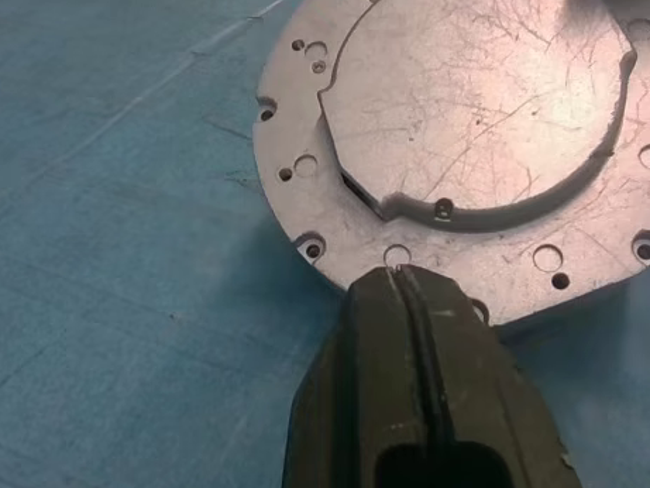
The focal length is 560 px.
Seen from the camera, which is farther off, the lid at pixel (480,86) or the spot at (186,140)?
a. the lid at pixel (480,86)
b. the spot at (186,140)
b
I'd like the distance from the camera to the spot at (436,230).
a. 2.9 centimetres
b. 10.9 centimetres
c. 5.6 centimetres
b
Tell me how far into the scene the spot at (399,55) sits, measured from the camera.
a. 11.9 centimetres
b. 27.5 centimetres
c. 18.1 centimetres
a
